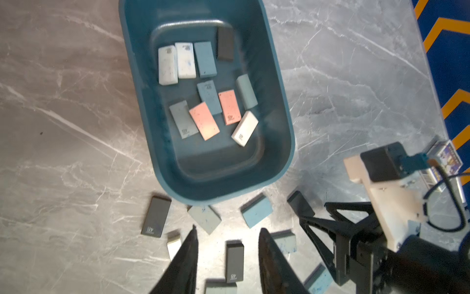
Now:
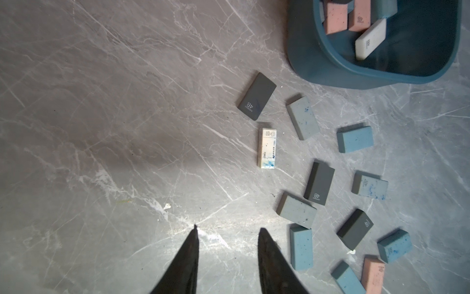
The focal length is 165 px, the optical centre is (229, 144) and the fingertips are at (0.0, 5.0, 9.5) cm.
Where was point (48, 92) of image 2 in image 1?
out of view
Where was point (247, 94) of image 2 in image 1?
[145, 221]
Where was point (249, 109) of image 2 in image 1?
[150, 233]
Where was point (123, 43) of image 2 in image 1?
[19, 222]
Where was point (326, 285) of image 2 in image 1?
out of view
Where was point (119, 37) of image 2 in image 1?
[14, 219]
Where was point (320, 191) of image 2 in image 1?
[235, 271]
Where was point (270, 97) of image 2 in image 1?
[167, 213]
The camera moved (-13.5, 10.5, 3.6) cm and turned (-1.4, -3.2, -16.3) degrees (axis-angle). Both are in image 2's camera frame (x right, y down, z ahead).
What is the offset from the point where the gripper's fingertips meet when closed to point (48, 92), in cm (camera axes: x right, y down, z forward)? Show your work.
Match in image 1: out of view, so can't triangulate
Depth by eye ~ 15.5 cm
Right of the camera ~ -17.1 cm
Down from the camera ~ -4.6 cm
Offset = (right, down, depth) - fingertips = (-17.1, -4.6, 15.5) - (0.0, 5.0, 9.5) = (-17.1, -9.6, 6.0) cm
Would closing now pinch that exact spot? no
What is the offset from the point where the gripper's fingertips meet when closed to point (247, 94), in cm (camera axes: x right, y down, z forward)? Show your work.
Match in image 1: (145, 221)
Lens distortion: small
Without the rotation = (145, 221) rotated by (1.4, 3.2, 16.3) degrees = (140, 190)
Parallax in x = 140 - 247 = -107 px
Pixels from centre = 140 - 229 = -89 px
Depth = (focal length * move right - pixels from centre * move ahead) / parallax = (165 * (-13.5) - (-89) * 3.6) / (-107) = (-2227.5 - (-320.4)) / (-107) = -1907.1 / (-107) = 17.8 cm
Right of the camera ~ 1.9 cm
Down from the camera ~ -5.0 cm
Offset = (right, down, depth) - fingertips = (1.9, -5.0, 17.8) - (0.0, 5.0, 9.5) = (1.9, -10.0, 8.3) cm
Would closing now pinch that exact spot? no
